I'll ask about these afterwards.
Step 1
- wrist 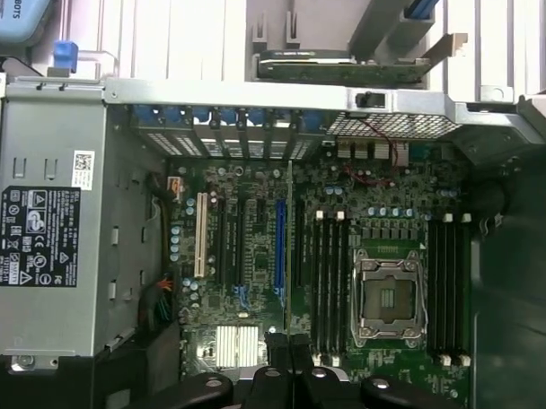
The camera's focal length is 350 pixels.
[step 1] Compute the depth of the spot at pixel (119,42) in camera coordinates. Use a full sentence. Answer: In camera coordinates, the spot at pixel (119,42) has a depth of 40.2 cm.
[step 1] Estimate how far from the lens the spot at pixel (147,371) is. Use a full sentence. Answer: The spot at pixel (147,371) lies at roughly 25.2 cm from the camera.
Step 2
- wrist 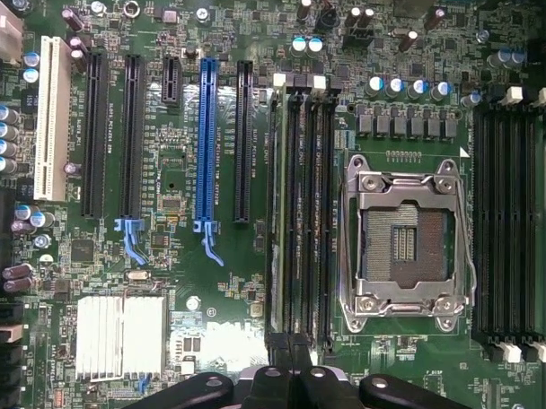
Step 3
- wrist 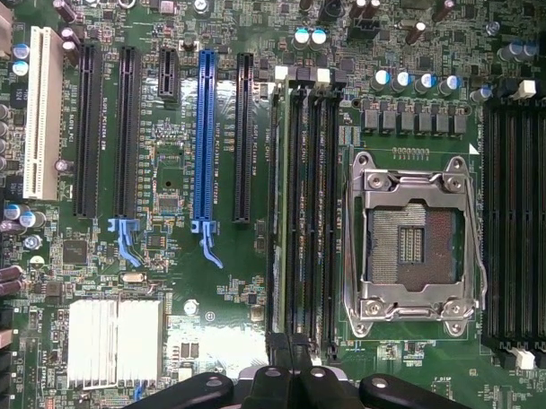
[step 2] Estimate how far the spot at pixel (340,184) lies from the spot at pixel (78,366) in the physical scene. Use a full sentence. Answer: The straight-line distance between the spot at pixel (78,366) and the spot at pixel (340,184) is 17.5 cm.
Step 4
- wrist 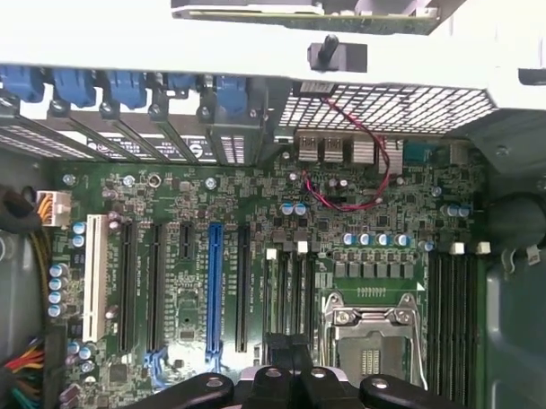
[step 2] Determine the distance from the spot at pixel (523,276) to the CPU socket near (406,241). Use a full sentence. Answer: The 3D distance between the spot at pixel (523,276) and the CPU socket near (406,241) comes to 7.7 cm.
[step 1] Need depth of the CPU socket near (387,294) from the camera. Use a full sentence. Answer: The distance between the camera and the CPU socket near (387,294) comes out to 37.0 cm.
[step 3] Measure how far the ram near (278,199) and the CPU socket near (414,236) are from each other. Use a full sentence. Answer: The estimated distance from the CPU socket near (414,236) to the ram near (278,199) is 8.0 cm.
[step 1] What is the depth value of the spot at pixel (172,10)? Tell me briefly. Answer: The spot at pixel (172,10) sits 40.8 cm from the camera.
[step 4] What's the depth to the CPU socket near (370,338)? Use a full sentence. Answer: The CPU socket near (370,338) appears at a camera distance of 26.0 cm.
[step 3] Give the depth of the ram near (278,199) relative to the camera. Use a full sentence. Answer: The ram near (278,199) lies at roughly 19.3 cm from the camera.
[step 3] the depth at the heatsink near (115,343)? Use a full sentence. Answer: From where the picture was taken, the heatsink near (115,343) is about 17.7 cm away.
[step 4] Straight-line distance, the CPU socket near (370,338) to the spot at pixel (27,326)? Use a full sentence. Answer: Measured point to point, the CPU socket near (370,338) and the spot at pixel (27,326) are 23.9 cm apart.
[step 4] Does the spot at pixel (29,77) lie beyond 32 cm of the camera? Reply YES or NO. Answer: NO
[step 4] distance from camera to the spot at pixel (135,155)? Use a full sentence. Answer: In camera coordinates, the spot at pixel (135,155) has a depth of 23.7 cm.
